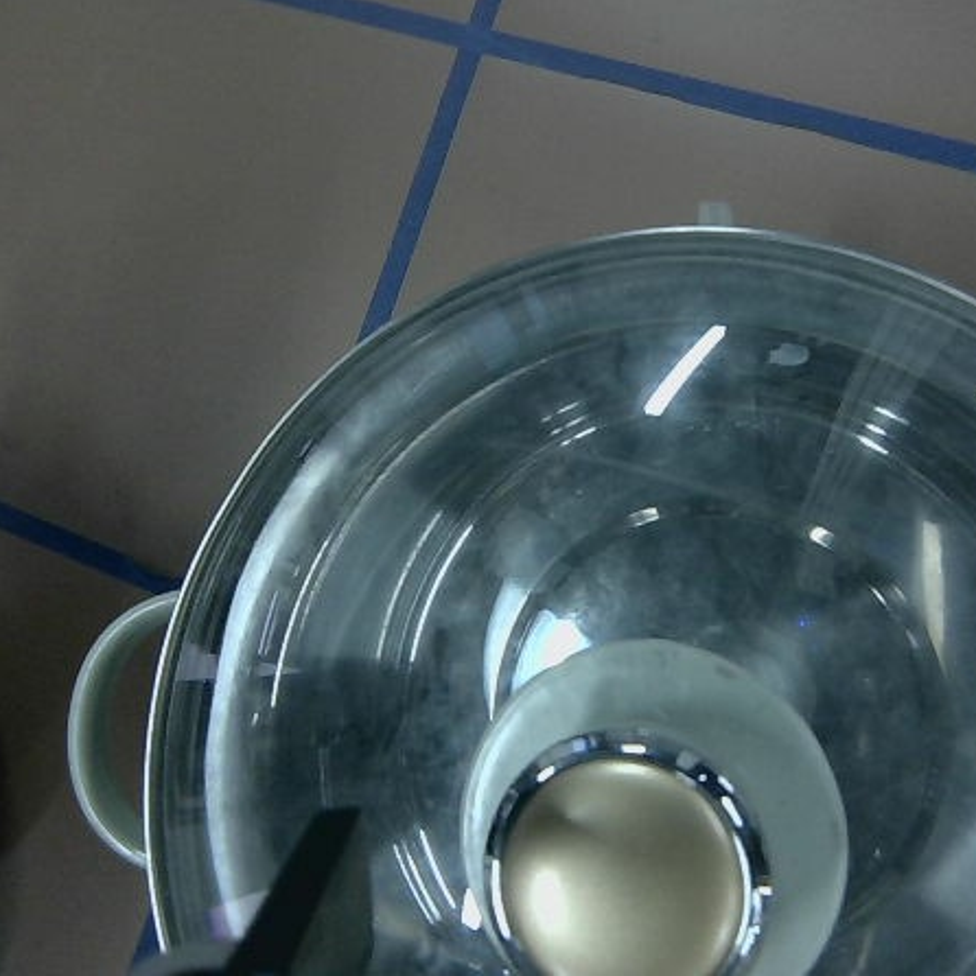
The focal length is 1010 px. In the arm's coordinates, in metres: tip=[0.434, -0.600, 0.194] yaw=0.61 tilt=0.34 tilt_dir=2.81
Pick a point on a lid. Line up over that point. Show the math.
Lid: at (644, 364)
Where the gripper would land: (670, 824)
Gap right in the picture ≈ -0.013 m
Gap up in the picture ≈ 0.095 m
Picture right, in the arm's axes = (cos(yaw), sin(yaw)) = (cos(0.61), sin(0.61)) = (0.820, 0.573)
Picture up, in the arm's axes = (-sin(yaw), cos(yaw)) = (-0.573, 0.820)
Move = gap right × picture right + gap up × picture up = -0.013 × (0.820, 0.573) + 0.095 × (-0.573, 0.820) = (-0.065, 0.070) m
New position = tip + move = (0.434, -0.600) + (-0.065, 0.070) = (0.369, -0.530) m
Distance to move = √((-0.065)² + 0.070²) = 0.096 m
Lined up to begin with (within 0.02 m)? 0.096 ≥ 0.02, so no
